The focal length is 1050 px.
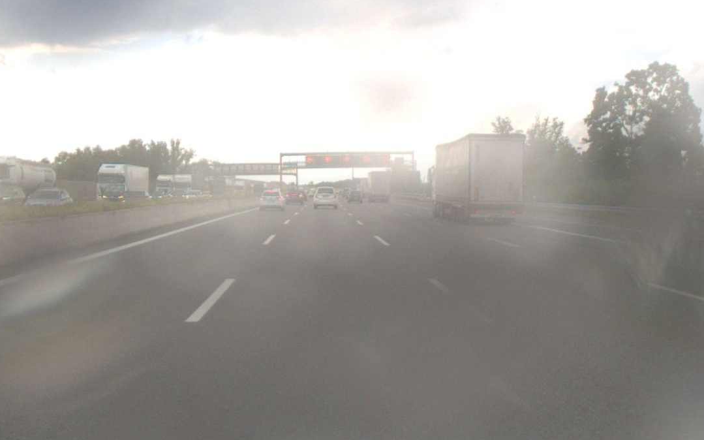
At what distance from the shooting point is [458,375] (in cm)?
881

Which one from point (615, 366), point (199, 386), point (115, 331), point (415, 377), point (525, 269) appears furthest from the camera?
point (525, 269)

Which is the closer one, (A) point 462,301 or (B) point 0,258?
(A) point 462,301

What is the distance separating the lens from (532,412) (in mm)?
7314

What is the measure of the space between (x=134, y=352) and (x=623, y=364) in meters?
4.51

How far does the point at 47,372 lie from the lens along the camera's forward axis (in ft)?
29.1

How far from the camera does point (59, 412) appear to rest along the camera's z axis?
286 inches

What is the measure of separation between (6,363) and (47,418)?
7.29 feet

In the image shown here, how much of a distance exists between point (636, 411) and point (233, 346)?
4246mm

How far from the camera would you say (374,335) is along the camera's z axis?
11104 millimetres

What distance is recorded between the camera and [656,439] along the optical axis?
6.54 metres

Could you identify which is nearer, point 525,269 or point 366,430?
point 366,430

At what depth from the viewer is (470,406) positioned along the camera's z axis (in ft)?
24.6

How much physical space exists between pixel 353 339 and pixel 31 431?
14.8 feet

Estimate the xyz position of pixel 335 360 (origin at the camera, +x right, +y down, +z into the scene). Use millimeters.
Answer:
(-150, 1198, 9483)

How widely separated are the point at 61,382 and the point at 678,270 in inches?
586

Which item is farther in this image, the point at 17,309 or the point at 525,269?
the point at 525,269

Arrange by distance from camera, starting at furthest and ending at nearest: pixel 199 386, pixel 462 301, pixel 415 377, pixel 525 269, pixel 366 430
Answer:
pixel 525 269
pixel 462 301
pixel 415 377
pixel 199 386
pixel 366 430

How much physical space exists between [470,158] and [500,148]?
1.41m

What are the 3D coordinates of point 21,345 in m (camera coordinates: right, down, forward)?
(-3.24, 1.16, 10.32)

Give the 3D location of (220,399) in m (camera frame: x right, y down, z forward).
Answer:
(-0.95, 1.23, 7.61)

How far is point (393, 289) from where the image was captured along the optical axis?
54.1ft

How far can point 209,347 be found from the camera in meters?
10.2
